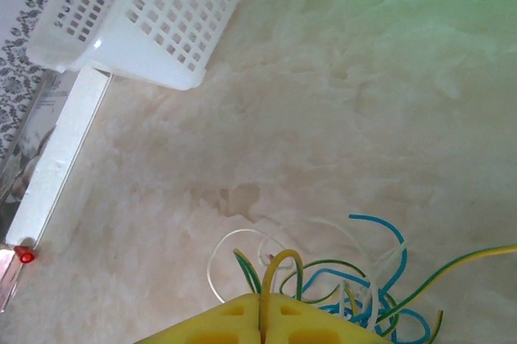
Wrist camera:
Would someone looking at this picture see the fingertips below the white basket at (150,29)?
Yes

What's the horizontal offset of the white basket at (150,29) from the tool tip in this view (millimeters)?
Left by 81 mm

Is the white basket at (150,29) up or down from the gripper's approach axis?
Up

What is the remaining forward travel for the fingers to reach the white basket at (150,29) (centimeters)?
21 cm

